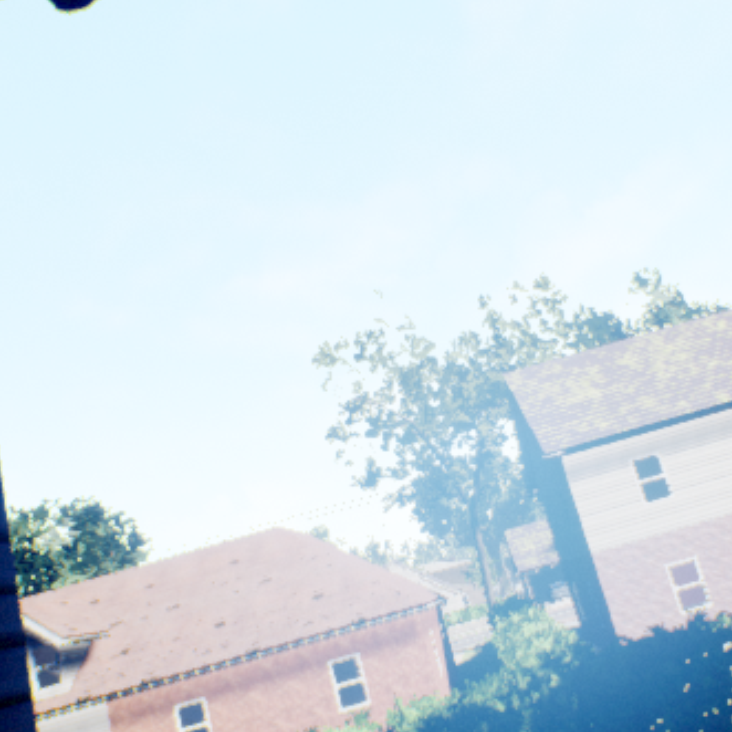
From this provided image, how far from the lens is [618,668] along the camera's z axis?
905 cm

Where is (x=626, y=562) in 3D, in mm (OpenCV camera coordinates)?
(8295, 6269, 21044)

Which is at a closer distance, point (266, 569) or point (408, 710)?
point (408, 710)

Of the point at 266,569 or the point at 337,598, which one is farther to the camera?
the point at 266,569

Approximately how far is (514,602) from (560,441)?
9998mm

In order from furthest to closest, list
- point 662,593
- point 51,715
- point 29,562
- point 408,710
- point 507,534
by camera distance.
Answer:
point 507,534 → point 29,562 → point 51,715 → point 662,593 → point 408,710

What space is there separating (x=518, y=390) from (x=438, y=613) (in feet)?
33.8

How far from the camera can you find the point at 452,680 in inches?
1042

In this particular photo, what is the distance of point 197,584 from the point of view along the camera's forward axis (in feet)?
86.8

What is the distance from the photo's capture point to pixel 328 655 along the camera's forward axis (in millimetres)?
21844

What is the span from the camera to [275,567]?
2594 centimetres

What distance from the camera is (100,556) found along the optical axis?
3986 cm

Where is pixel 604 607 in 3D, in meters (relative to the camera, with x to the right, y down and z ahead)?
(7.72, 7.80, 21.37)

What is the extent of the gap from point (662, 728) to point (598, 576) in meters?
12.8

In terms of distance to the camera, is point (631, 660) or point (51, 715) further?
point (51, 715)

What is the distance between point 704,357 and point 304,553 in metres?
16.5

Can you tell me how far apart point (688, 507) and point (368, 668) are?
11.4m

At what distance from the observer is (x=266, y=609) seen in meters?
23.8

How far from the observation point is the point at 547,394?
26.0 m

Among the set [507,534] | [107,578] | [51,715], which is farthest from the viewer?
[507,534]

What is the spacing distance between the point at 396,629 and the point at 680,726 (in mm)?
13682

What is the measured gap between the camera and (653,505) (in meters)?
21.4

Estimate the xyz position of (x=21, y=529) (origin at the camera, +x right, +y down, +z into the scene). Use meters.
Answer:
(-17.41, 8.65, 38.18)
